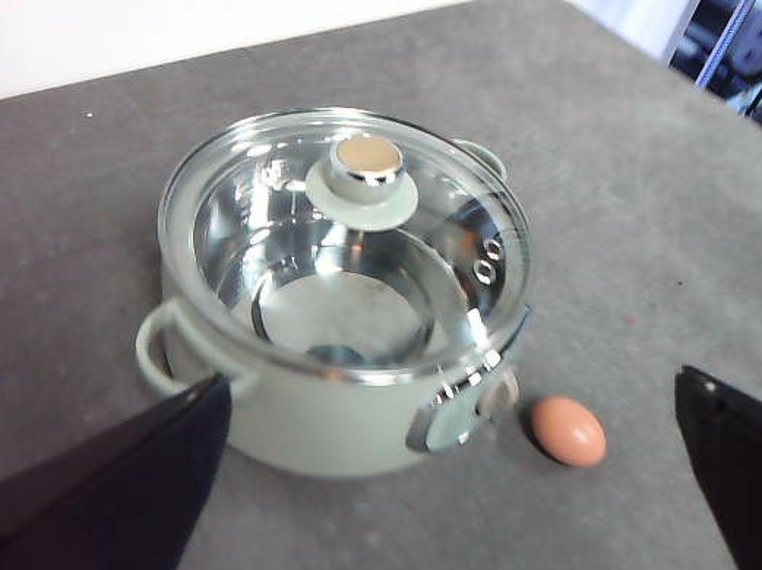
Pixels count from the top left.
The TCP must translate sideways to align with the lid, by 6cm to the left.
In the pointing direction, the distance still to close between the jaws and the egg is 30cm.
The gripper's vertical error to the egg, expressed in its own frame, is 22cm down.
